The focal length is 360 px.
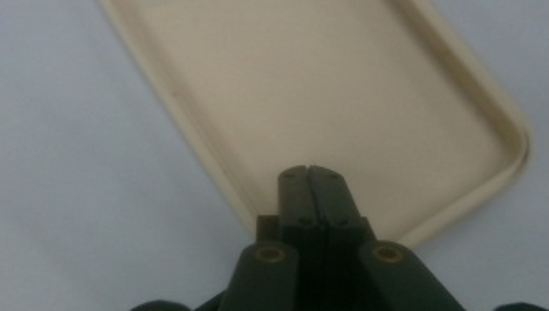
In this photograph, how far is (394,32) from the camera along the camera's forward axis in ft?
0.335

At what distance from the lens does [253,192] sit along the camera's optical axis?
9.9 cm

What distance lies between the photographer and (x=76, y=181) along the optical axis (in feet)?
0.404

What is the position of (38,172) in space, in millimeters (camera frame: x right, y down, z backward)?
(-83, 6, -125)

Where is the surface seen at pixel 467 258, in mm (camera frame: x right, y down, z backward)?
(58, 31, -106)

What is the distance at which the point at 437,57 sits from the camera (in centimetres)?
9.9

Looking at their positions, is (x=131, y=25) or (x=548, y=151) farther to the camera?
(x=131, y=25)

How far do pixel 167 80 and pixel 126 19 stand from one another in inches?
1.11

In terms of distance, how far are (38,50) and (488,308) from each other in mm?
173

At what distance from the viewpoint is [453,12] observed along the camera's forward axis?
118 mm

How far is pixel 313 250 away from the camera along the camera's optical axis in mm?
75

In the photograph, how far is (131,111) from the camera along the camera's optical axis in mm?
125

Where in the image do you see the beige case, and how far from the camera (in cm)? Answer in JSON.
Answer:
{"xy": [321, 71], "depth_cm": 10.3}

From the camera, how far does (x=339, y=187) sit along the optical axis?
8.8 cm

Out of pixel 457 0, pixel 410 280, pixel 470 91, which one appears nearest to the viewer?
pixel 410 280

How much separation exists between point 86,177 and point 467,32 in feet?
0.443

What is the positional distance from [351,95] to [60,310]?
11.7cm

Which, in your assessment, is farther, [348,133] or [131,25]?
[131,25]
